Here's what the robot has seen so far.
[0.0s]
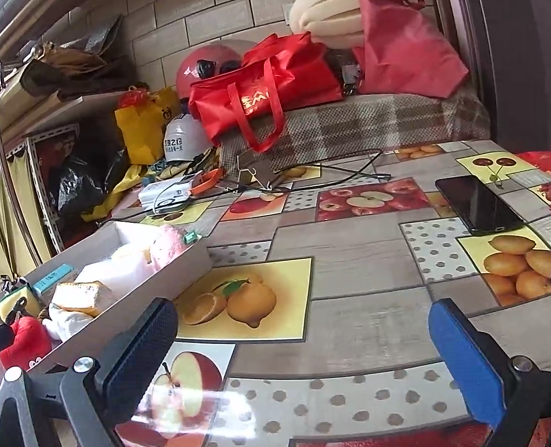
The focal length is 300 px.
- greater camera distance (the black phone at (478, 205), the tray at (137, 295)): the black phone
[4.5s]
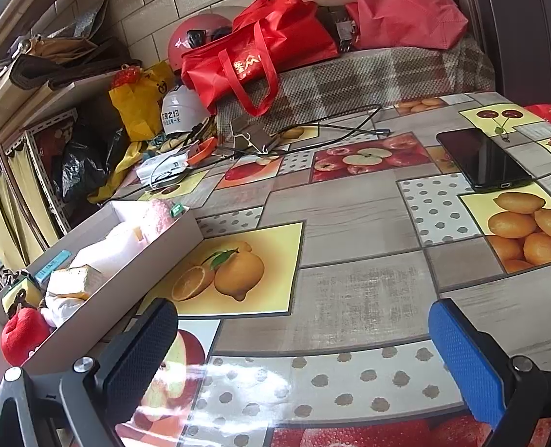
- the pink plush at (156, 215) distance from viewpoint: 31.4cm
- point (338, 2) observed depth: 66.2cm
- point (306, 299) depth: 21.8cm
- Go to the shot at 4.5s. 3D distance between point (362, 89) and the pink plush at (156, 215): 57.3cm
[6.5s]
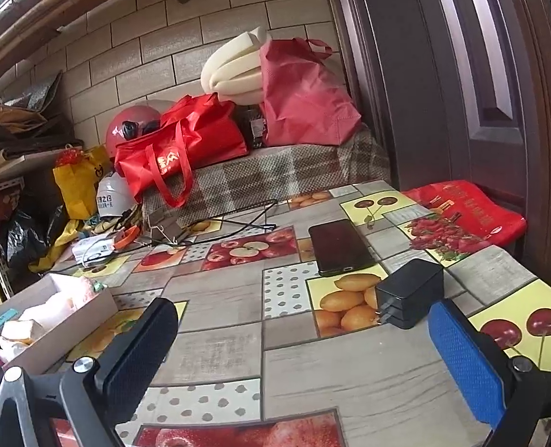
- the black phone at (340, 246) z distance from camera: 43.0cm
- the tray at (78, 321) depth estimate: 32.4cm
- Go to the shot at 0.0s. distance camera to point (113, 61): 97.2cm
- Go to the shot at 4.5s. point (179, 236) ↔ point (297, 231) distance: 12.7cm
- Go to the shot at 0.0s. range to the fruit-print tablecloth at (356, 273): 28.3cm
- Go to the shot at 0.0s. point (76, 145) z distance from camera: 102.6cm
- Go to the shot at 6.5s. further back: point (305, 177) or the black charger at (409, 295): point (305, 177)
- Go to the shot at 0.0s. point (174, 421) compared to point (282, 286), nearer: point (174, 421)
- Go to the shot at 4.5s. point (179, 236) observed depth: 31.4cm
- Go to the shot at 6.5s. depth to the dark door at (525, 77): 36.9cm
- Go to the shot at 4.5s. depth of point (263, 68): 65.1cm
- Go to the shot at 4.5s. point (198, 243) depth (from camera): 33.8cm
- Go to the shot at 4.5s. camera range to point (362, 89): 65.3cm
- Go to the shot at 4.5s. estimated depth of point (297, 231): 29.9cm
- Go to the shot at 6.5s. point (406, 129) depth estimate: 75.3cm
